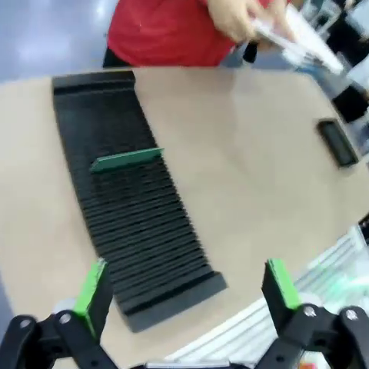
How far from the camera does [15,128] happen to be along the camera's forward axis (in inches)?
17.68

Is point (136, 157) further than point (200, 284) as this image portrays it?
Yes

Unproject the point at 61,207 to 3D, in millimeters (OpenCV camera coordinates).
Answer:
(-202, 37, 428)

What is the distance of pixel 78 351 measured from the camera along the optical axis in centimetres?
7.9

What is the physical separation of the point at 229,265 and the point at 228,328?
219mm

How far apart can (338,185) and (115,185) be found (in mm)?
687

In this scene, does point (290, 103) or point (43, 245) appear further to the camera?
point (290, 103)

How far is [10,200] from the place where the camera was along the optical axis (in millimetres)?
401

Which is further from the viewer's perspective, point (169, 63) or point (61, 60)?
point (61, 60)

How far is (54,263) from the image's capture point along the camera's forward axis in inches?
15.31

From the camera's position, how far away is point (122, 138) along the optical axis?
0.520 metres

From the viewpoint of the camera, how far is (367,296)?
793 mm

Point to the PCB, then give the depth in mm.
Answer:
[127, 160], 476 mm

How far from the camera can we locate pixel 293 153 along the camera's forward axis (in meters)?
0.761

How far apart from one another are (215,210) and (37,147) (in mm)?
367

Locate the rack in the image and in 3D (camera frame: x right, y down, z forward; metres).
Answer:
(128, 199), at (-0.097, 0.026, 0.474)

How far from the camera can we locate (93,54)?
1820 mm

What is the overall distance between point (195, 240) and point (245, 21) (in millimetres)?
442

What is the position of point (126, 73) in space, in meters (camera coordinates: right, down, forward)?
(-0.126, -0.241, 0.565)
